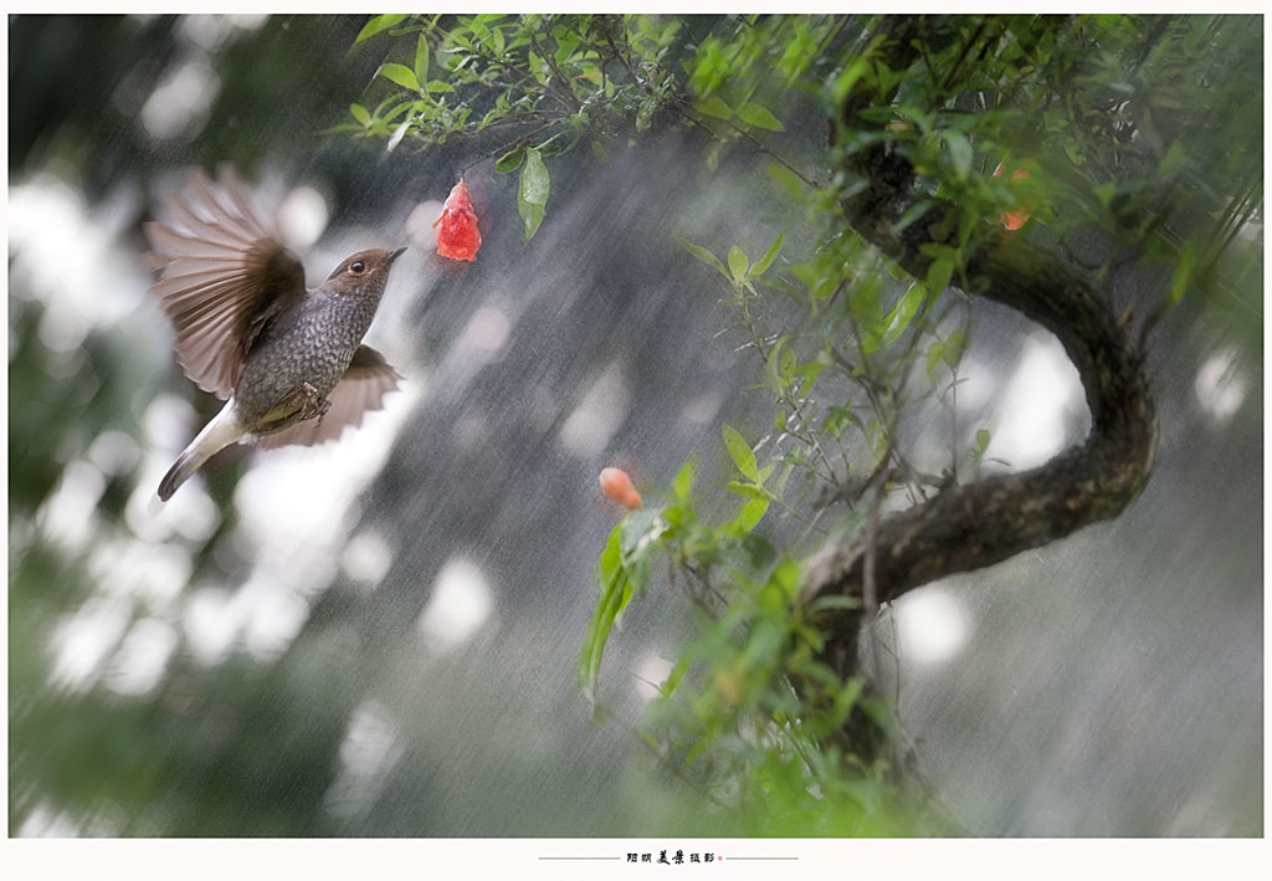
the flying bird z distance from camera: 54.9 cm.
